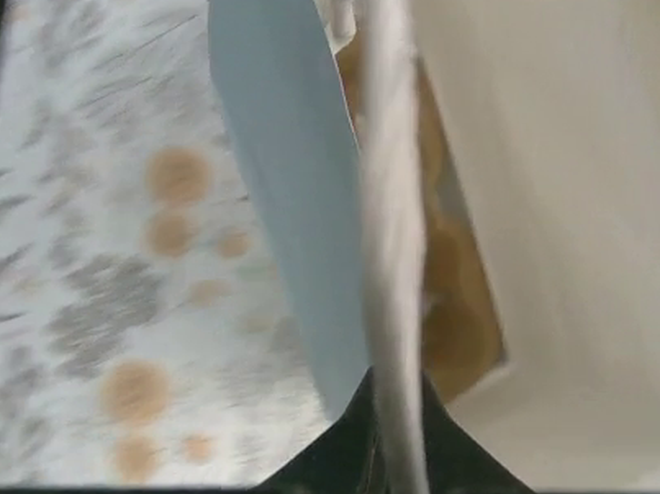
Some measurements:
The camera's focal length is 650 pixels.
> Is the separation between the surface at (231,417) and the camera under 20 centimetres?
Nope.
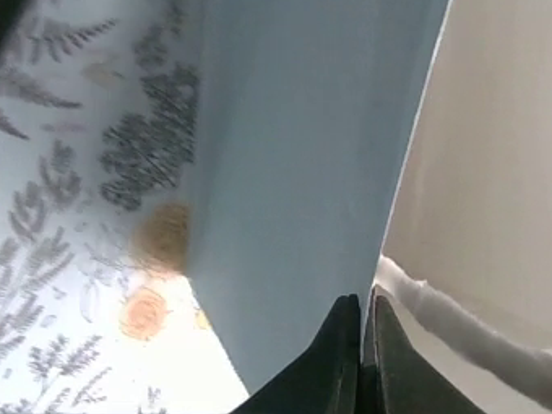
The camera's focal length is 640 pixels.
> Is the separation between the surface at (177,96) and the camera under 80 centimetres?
Yep.
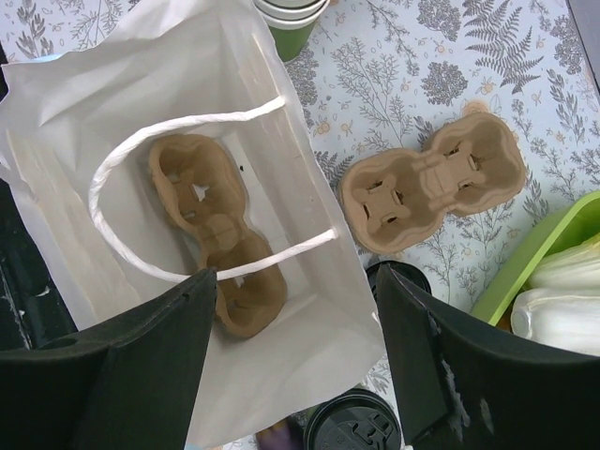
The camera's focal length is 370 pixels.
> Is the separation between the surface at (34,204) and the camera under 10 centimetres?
Nope.
